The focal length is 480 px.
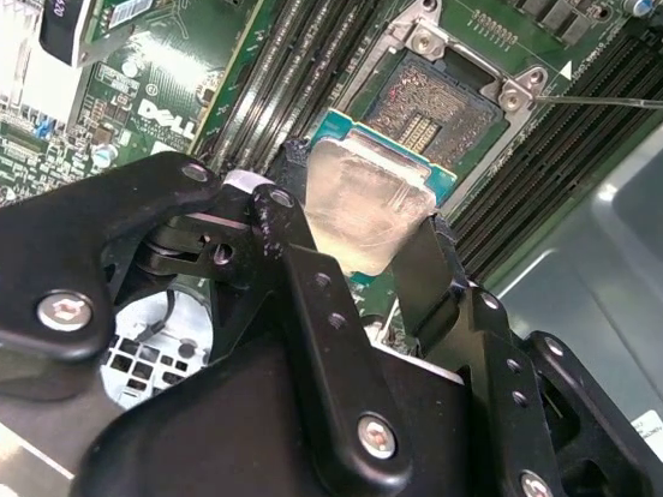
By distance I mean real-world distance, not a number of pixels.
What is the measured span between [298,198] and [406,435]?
0.223 feet

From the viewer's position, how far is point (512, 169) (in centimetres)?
22.1

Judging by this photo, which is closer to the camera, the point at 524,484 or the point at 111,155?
the point at 524,484

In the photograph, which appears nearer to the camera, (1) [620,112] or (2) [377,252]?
(2) [377,252]

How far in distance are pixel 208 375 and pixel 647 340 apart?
0.176 meters

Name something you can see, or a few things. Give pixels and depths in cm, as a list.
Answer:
- thin steel rod (625,101): 19.9 cm

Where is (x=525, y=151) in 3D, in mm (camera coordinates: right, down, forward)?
(88, -44, 214)

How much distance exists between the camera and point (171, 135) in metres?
0.214

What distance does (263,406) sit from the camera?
0.066m

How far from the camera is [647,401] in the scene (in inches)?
6.69

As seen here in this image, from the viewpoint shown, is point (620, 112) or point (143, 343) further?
point (143, 343)

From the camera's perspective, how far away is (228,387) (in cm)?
6.6

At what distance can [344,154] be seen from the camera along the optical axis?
0.136 m

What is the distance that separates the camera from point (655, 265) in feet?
0.623

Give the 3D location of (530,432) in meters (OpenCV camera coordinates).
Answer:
(0.033, 0.030, 0.079)

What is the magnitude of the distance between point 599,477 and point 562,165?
0.161 metres

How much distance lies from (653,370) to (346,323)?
0.150m

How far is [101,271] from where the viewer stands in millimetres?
70
